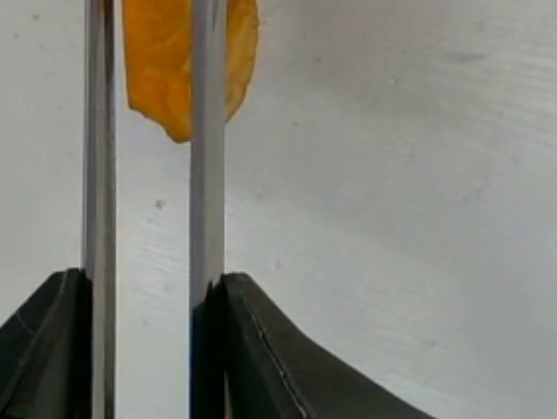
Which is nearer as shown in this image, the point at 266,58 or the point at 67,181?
the point at 266,58

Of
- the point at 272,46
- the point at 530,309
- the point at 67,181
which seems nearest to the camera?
the point at 530,309

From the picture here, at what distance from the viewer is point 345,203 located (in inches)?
13.71

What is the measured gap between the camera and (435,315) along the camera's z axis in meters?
0.338

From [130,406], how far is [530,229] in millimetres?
200

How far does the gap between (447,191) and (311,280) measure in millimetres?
70

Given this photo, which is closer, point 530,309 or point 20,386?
point 20,386

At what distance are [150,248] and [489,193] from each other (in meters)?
0.156

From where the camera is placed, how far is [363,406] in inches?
3.24

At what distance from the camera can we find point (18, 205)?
398 mm

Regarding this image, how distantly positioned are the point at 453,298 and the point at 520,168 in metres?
0.059

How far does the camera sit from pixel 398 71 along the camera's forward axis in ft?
1.117

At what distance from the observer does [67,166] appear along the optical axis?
0.389 metres

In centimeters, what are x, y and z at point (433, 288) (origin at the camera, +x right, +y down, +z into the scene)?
(6.3, 3.2, 33.8)

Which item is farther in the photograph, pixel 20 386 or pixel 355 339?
pixel 355 339

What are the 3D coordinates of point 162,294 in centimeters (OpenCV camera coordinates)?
(-5.7, 4.1, 37.4)

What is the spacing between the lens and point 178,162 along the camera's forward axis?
37.1 cm

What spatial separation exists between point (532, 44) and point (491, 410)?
148 millimetres

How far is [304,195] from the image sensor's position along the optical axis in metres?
0.353

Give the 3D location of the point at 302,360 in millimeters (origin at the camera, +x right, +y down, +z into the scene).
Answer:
(3, 18, 98)

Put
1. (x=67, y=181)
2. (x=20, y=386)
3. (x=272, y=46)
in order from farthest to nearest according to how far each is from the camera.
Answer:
(x=67, y=181)
(x=272, y=46)
(x=20, y=386)

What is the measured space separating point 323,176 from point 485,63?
8.1 centimetres

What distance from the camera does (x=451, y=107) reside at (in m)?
0.335
